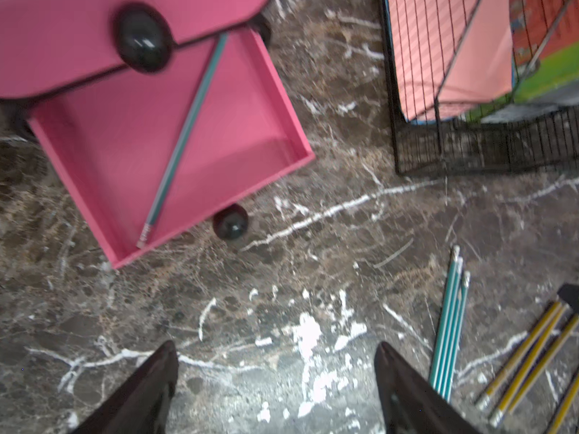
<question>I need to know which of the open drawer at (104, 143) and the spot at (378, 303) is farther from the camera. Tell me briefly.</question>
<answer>the spot at (378, 303)</answer>
